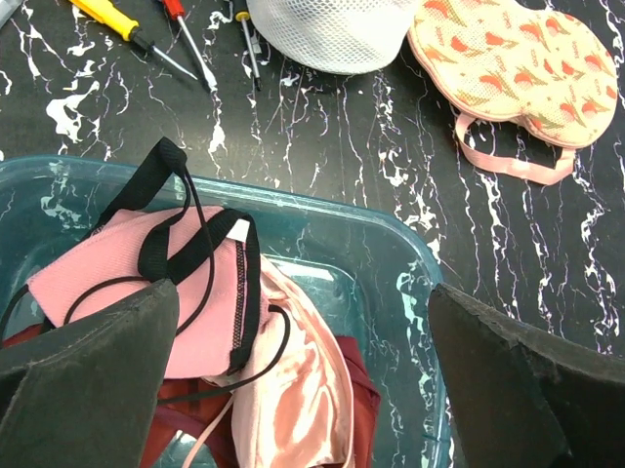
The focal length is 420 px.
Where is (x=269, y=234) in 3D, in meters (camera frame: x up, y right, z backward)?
(0.000, -0.036, -0.353)

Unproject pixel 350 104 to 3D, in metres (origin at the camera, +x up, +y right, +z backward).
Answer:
(0.138, 0.040, -0.451)

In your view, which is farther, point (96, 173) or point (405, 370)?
point (405, 370)

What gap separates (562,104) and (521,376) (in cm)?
52.0

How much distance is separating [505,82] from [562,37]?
138 millimetres

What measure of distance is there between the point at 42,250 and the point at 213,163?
0.155m

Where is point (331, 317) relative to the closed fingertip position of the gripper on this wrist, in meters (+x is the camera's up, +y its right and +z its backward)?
(-0.059, 0.022, -0.247)

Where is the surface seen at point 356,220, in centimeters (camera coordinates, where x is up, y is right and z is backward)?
(1.0, 3.5, -33.0)

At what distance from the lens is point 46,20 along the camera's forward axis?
355mm

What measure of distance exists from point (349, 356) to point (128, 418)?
28.5 cm

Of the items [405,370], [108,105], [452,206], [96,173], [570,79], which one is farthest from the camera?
[570,79]

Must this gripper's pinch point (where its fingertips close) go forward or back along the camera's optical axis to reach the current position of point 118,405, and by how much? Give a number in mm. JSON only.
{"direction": "back", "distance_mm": 48}

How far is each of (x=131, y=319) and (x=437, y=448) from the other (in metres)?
0.394

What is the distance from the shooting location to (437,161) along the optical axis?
1.573ft

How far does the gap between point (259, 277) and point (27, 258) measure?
0.595ft

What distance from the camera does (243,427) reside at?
28.9 cm

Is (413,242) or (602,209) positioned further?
(602,209)

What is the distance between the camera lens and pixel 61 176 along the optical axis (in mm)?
260

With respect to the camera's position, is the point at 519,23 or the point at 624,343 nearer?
the point at 519,23

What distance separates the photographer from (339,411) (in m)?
0.336

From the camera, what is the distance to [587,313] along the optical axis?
1.704 feet

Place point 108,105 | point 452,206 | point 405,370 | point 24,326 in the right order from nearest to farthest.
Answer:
point 24,326, point 108,105, point 405,370, point 452,206

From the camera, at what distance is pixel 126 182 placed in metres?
0.279

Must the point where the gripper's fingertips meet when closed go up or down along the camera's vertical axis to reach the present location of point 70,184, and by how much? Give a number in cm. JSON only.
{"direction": "up", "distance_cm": 5.1}

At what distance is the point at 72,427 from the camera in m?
0.082

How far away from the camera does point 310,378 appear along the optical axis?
0.330m

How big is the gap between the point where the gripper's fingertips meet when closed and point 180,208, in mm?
177
